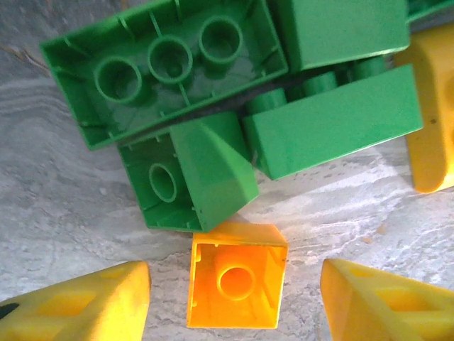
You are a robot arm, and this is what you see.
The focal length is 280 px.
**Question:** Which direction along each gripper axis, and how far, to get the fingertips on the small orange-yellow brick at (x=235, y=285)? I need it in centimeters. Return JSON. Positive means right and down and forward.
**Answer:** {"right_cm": 0.1, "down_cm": 0.5, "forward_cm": 0.0}

